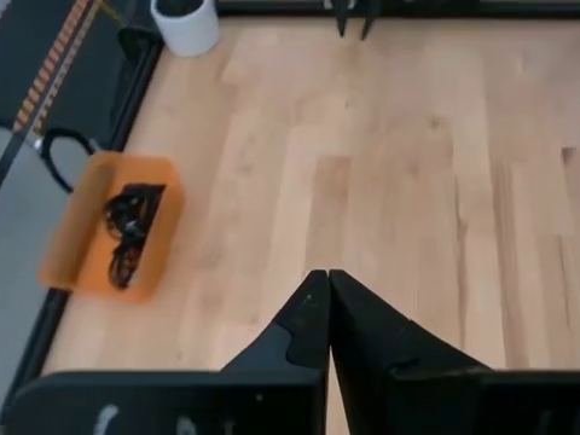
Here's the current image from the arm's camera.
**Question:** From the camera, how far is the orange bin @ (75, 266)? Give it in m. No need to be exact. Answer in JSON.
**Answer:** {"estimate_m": 0.52}

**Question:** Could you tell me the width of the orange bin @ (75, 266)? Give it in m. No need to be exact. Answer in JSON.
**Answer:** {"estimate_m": 0.14}

